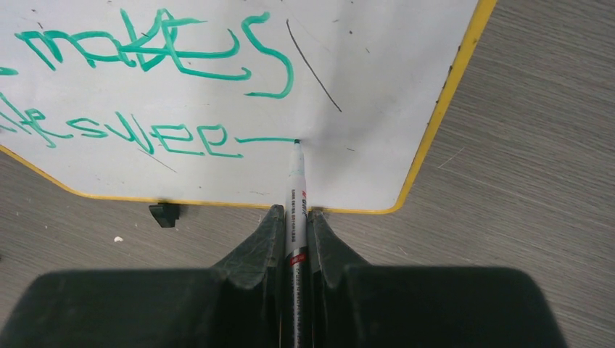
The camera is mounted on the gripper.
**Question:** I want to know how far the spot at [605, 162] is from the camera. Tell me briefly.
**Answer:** From the viewpoint of this photo, the spot at [605, 162] is 26.0 cm away.

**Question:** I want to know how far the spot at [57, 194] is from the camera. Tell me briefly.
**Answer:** From the viewpoint of this photo, the spot at [57, 194] is 32.4 cm away.

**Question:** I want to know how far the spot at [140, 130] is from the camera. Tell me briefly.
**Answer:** From the viewpoint of this photo, the spot at [140, 130] is 19.3 cm away.

